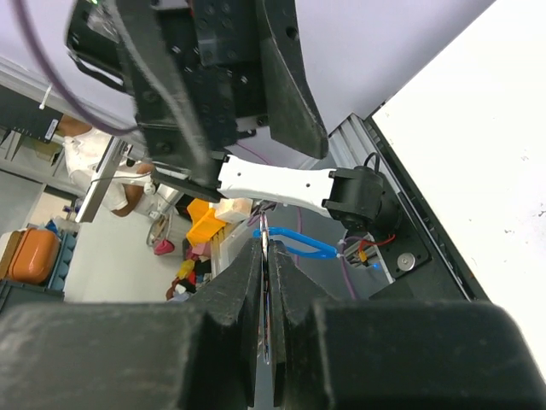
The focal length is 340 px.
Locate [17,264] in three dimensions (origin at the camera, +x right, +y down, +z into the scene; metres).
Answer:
(-1.501, 0.357, 1.963)

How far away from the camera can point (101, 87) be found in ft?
2.046

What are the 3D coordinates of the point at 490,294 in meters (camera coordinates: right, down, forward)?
(0.281, 0.115, 0.424)

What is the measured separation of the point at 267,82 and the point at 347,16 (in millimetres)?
507

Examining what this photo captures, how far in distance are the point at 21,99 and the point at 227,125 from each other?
28.18 inches

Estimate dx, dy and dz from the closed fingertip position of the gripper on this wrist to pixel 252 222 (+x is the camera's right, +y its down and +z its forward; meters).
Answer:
(-0.049, 0.032, 0.764)

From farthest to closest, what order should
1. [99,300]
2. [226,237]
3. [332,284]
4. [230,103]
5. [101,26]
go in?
1. [99,300]
2. [226,237]
3. [332,284]
4. [101,26]
5. [230,103]

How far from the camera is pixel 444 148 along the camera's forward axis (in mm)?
552

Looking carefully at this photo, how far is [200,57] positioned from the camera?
7.68 inches

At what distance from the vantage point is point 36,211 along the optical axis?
2.641 meters

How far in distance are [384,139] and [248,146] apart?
0.315 m

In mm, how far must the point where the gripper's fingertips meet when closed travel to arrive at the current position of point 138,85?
118

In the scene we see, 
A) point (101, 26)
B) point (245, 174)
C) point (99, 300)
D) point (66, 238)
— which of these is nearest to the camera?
point (101, 26)

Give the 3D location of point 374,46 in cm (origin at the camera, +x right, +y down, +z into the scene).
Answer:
(20.6, -31.1, 66.1)

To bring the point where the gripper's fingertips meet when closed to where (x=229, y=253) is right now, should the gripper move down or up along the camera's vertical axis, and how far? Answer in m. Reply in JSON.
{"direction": "down", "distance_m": 0.122}

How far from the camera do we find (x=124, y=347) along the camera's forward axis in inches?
1.20

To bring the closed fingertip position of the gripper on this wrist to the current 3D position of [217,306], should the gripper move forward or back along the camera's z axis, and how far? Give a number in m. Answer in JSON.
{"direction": "back", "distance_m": 0.074}

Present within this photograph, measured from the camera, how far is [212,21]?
0.191 m

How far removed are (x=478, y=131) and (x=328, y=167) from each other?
12.48 inches

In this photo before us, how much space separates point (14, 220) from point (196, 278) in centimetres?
144.6

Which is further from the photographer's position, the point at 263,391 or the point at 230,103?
the point at 263,391

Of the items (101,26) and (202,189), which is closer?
(101,26)

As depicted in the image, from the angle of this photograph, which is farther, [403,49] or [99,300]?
[99,300]

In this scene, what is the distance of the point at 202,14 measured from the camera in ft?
0.618

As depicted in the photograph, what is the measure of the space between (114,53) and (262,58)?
0.121 m

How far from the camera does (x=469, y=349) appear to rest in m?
0.031

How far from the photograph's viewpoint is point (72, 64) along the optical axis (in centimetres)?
58.5
